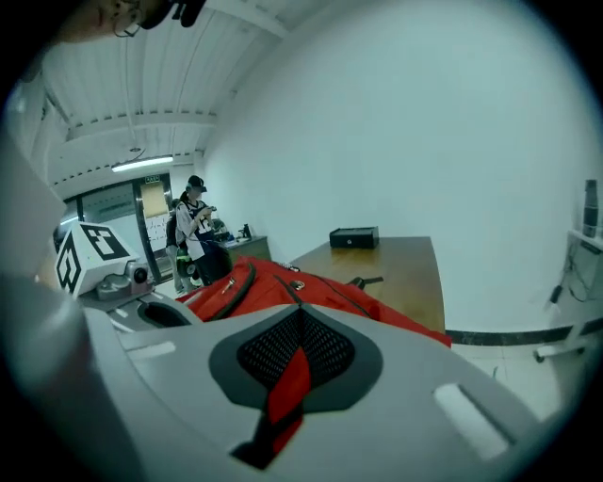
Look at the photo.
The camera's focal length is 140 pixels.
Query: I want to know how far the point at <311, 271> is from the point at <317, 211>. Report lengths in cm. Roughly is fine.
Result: 60 centimetres.
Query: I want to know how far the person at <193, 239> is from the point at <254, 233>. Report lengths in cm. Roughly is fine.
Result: 73 centimetres.
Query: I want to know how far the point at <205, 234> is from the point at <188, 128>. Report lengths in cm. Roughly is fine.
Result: 229 centimetres.
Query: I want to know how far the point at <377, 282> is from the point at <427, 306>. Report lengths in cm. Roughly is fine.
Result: 15 centimetres.
